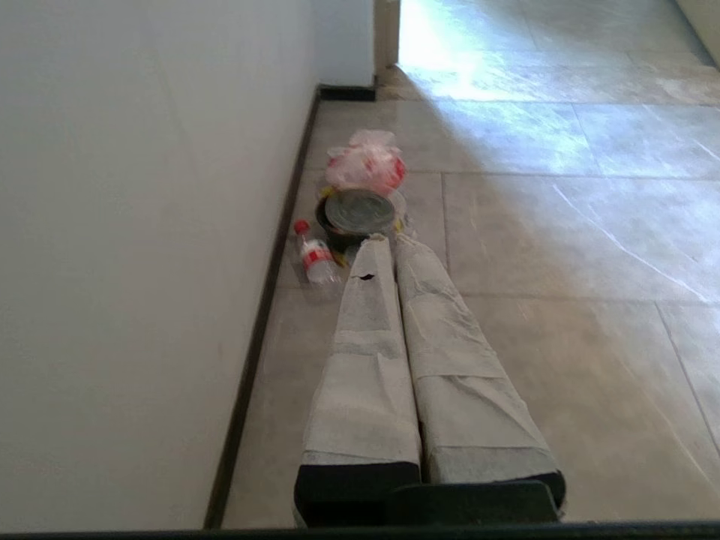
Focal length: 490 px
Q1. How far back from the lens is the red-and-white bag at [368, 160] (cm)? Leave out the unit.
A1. 114.3

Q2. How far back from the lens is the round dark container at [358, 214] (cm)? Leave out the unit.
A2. 104.9

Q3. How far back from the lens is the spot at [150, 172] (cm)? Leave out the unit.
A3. 49.6

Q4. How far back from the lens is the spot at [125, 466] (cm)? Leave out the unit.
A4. 46.5

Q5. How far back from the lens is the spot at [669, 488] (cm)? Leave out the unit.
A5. 73.1

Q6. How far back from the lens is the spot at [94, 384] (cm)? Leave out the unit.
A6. 41.1

